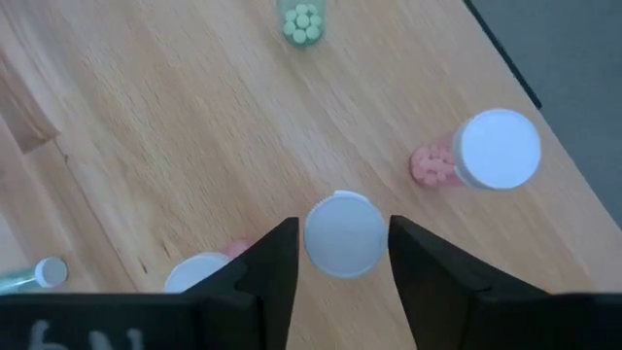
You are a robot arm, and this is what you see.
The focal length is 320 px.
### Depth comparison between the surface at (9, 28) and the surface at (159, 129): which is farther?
The surface at (9, 28)

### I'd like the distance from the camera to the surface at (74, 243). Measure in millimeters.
302 mm

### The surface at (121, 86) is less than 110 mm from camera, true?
No

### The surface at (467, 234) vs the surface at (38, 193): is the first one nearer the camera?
Yes

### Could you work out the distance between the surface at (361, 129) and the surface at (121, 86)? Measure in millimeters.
126 mm

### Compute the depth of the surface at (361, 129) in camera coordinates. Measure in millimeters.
162 mm

